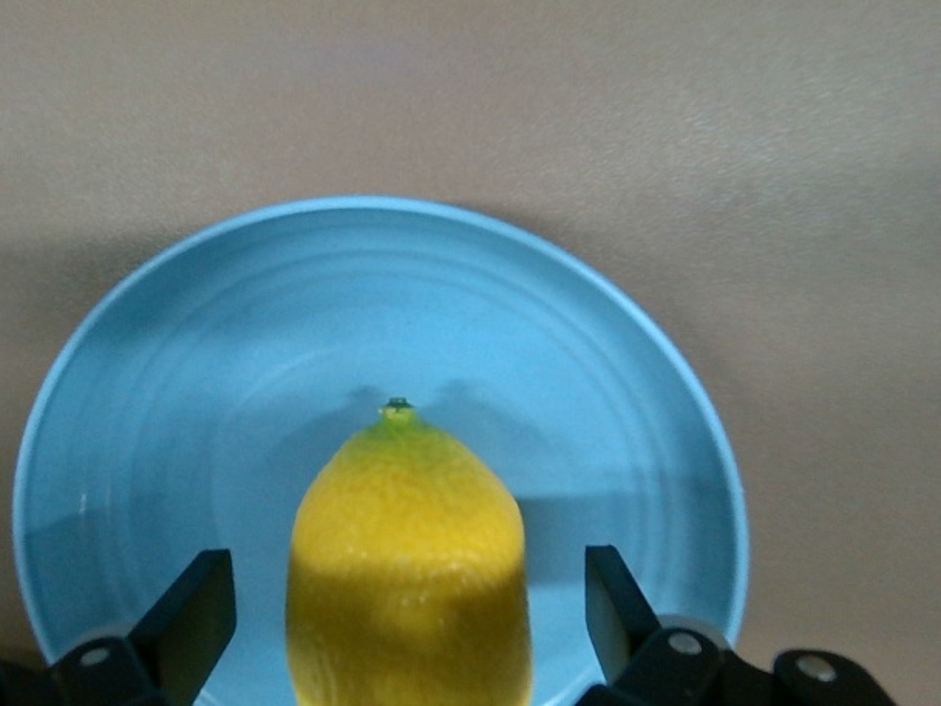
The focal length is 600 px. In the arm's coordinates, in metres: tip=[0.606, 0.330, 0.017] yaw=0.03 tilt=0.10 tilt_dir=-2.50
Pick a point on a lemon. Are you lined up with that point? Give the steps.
Lemon: at (408, 567)
Going straight down, the gripper lands at: (410, 555)
Offset right in the picture ≈ 0.006 m
Offset up in the picture ≈ 0.020 m
Picture right, in the arm's axes = (cos(yaw), sin(yaw)) = (cos(0.03), sin(0.03)) = (1.000, 0.030)
Picture up, in the arm's axes = (-sin(yaw), cos(yaw)) = (-0.030, 1.000)
Move = offset right * picture right + offset up * picture up = 0.006 * (1.000, 0.030) + 0.020 * (-0.030, 1.000) = (0.005, 0.020) m
New position = tip + move = (0.606, 0.330) + (0.005, 0.020) = (0.611, 0.350) m
Distance to move = sqrt(0.005^2 + 0.020^2) = 0.021 m
Lined up (within 0.02 m)? 0.021 >= 0.02, so no
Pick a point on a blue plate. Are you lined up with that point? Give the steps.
Blue plate: at (184, 368)
Going straight down, the gripper lands at: (410, 555)
Offset right in the picture ≈ -0.063 m
Offset up in the picture ≈ 0.051 m
Picture right, in the arm's axes = (cos(yaw), sin(yaw)) = (cos(0.03), sin(0.03)) = (1.000, 0.030)
Picture up, in the arm's axes = (-sin(yaw), cos(yaw)) = (-0.030, 1.000)
Move = offset right * picture right + offset up * picture up = -0.063 * (1.000, 0.030) + 0.051 * (-0.030, 1.000) = (-0.065, 0.049) m
New position = tip + move = (0.606, 0.330) + (-0.065, 0.049) = (0.541, 0.379) m
Distance to move = sqrt((-0.065)^2 + 0.049^2) = 0.081 m
Lined up (within 0.02 m)? 0.081 >= 0.02, so no
